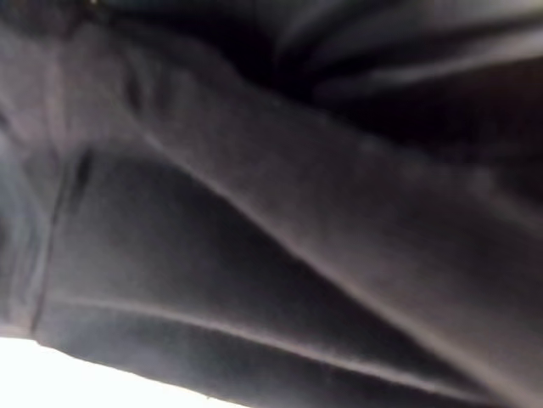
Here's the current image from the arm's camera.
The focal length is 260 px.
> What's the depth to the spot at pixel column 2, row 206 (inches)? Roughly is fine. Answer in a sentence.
The range from the camera to the spot at pixel column 2, row 206 is 3 in.
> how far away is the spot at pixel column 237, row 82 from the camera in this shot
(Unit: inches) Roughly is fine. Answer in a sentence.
The camera depth at the spot at pixel column 237, row 82 is 3 in.
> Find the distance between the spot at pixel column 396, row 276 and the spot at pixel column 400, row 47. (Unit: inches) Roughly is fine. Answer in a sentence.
The spot at pixel column 396, row 276 and the spot at pixel column 400, row 47 are 4 in apart.
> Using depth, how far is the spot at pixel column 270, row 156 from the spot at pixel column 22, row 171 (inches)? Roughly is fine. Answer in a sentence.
The spot at pixel column 270, row 156 and the spot at pixel column 22, row 171 are 3 in apart.
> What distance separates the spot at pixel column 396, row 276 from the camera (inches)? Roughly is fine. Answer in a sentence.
Seen from the camera, the spot at pixel column 396, row 276 lies at a depth of 5 in.
